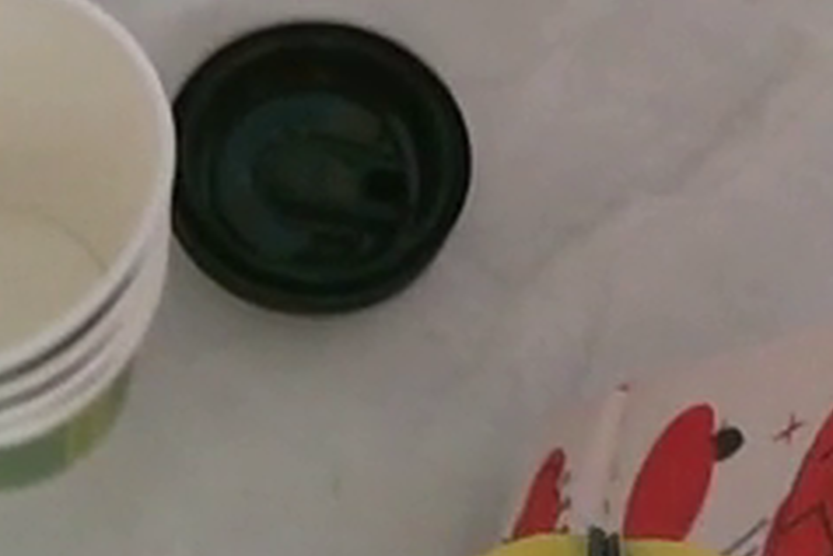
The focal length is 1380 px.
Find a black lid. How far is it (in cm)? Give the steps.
Location: (320, 138)
Edge pixels: (320, 22), (320, 312)
Apparent size = 312 − 22 = 290 px
Actual size ≈ 9.0 cm
Distance = focal length × actual size / apparent size = 1380 × 9.0 / 290 = 42.8 cm
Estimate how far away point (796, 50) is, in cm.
51.0
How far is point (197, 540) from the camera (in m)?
0.38
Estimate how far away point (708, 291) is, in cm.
45.7
